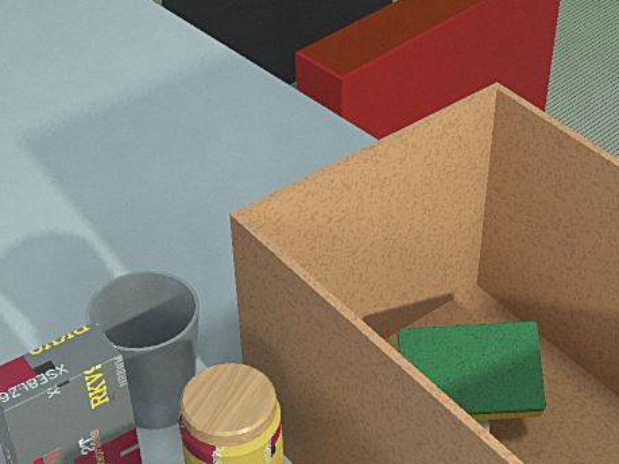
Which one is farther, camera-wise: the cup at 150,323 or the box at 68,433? cup
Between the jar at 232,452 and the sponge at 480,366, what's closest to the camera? jar
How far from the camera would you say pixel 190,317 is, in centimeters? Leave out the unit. 95.1
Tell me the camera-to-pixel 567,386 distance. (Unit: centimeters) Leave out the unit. 99.1
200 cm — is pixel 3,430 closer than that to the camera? yes
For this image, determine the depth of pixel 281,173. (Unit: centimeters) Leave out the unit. 122.0
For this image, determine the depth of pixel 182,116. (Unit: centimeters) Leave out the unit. 129.7
